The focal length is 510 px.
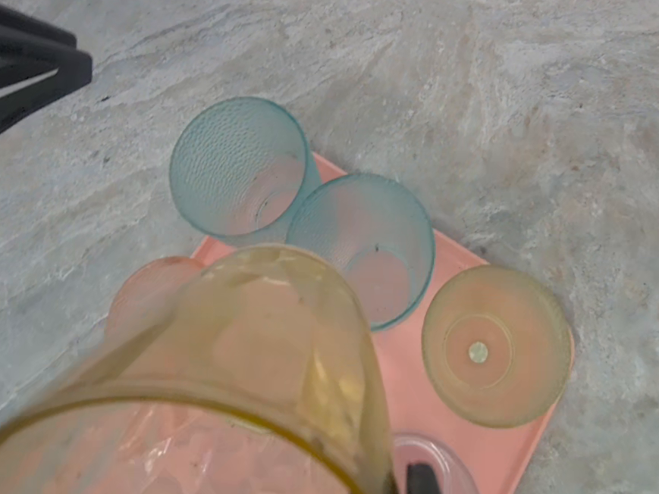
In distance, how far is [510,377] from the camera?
0.26m

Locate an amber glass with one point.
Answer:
(176, 458)

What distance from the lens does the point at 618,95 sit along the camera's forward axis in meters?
0.38

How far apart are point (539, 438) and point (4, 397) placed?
0.38 meters

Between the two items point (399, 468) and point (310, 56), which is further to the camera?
point (310, 56)

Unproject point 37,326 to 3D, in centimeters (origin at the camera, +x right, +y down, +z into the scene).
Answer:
(-21.7, 5.3, 42.6)

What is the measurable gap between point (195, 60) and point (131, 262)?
17.0 centimetres

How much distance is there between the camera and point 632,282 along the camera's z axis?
34.7 cm

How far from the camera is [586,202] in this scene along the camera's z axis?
36.4 cm

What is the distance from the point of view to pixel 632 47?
38.1 centimetres

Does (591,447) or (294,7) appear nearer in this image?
(591,447)

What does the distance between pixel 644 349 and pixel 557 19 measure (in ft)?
0.84

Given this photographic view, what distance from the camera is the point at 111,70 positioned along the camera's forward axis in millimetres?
466

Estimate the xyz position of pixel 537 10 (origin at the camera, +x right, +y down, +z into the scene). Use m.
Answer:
(0.177, -0.190, 0.404)

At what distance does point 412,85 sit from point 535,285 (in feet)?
0.69

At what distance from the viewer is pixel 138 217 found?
0.43 meters

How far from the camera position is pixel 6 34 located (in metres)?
0.23

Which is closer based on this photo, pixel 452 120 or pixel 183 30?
pixel 452 120
